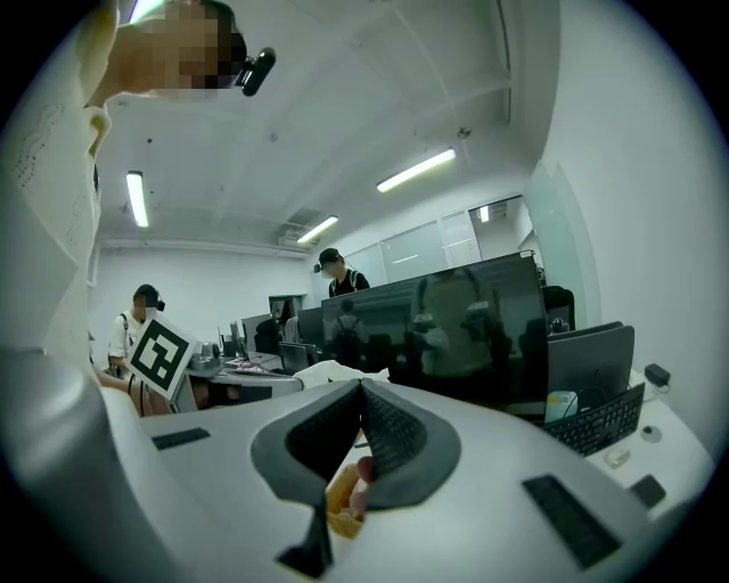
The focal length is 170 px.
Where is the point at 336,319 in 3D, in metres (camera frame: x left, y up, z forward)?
(0.090, -0.084, 0.552)

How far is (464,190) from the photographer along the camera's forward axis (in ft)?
7.197

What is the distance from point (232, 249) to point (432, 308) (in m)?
4.295

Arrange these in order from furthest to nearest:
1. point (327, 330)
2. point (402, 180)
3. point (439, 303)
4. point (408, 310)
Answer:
point (402, 180) > point (327, 330) > point (408, 310) > point (439, 303)

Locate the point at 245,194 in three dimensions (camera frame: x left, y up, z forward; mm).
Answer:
(2111, 1772, 2454)

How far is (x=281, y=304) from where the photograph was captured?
4283 mm

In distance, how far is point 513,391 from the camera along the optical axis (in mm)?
253

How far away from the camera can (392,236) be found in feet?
9.946

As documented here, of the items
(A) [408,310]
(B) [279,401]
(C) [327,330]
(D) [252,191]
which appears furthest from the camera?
(D) [252,191]

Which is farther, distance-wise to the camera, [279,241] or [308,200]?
[279,241]

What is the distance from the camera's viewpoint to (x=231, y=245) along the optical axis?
10.240 ft

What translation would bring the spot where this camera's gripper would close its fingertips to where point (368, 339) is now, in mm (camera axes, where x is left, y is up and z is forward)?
(-19, -77, 365)

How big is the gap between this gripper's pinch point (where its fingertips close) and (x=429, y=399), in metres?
0.050

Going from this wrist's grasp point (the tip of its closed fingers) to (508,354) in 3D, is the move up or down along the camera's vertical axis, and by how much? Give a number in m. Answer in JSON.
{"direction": "down", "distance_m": 0.068}

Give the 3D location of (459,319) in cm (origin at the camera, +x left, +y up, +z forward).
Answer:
(-20.3, -5.5, 33.6)

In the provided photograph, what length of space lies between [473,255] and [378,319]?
247.3 cm

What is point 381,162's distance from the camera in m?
2.496

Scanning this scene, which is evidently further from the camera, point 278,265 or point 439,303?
point 278,265

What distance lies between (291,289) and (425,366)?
179.03 inches

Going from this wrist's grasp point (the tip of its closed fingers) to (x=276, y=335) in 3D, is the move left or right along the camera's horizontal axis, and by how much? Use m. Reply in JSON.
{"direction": "left", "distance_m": 0.463}

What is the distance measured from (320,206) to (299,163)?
49.12 inches

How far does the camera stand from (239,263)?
3493 mm

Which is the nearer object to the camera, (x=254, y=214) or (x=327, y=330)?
(x=327, y=330)

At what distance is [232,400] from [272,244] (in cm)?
459.3

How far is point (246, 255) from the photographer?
3626 millimetres

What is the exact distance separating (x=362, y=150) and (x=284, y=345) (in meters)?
2.864

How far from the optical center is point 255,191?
8.169ft
